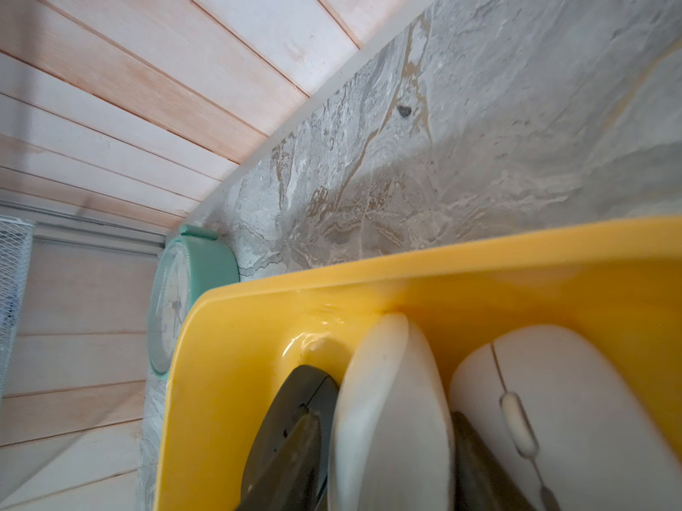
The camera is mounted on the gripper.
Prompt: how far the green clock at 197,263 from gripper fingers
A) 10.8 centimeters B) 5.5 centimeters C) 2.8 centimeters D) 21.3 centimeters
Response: D

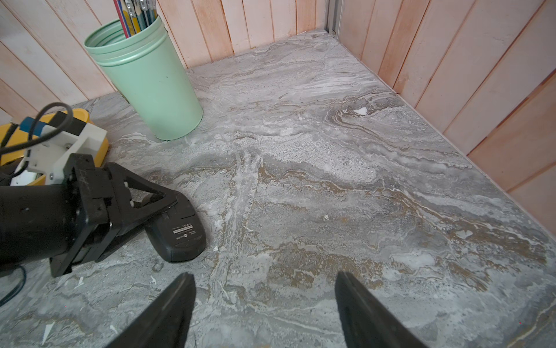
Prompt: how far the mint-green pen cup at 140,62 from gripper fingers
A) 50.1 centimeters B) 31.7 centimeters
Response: B

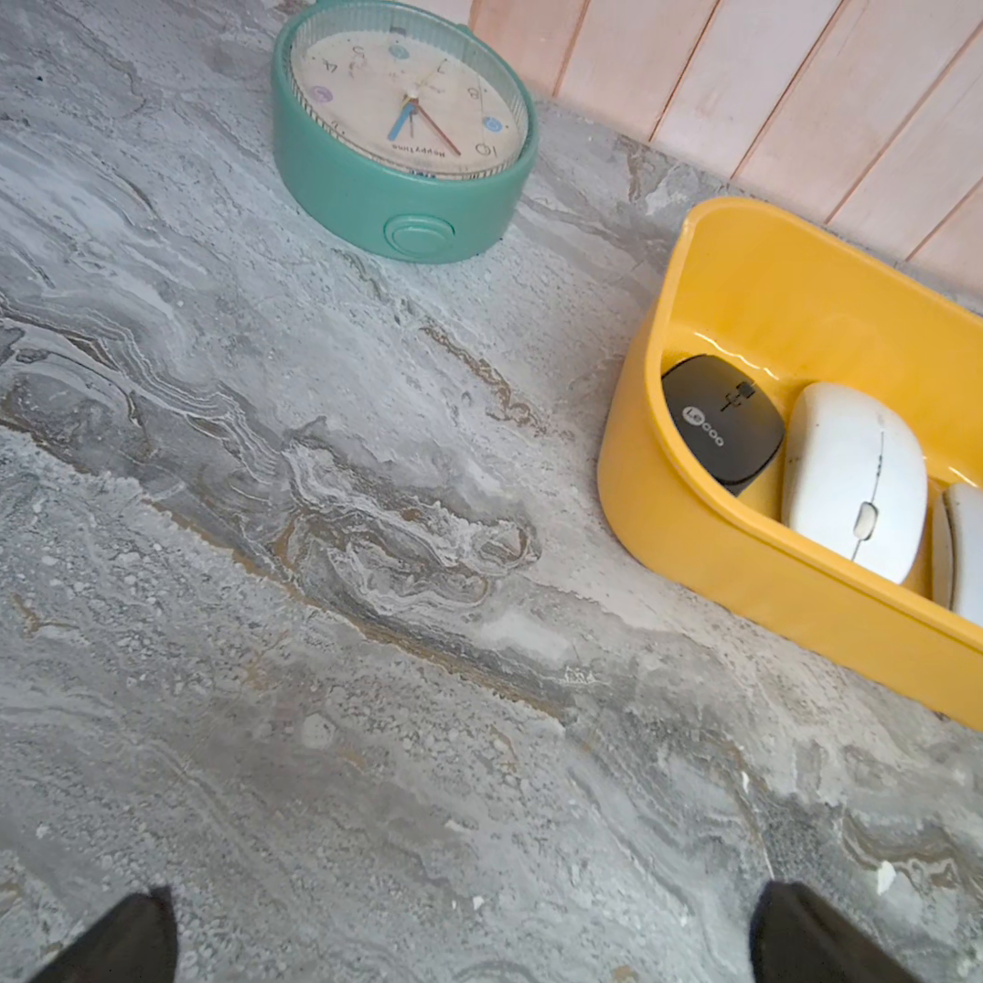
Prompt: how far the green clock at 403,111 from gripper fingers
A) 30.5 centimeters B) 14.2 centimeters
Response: A

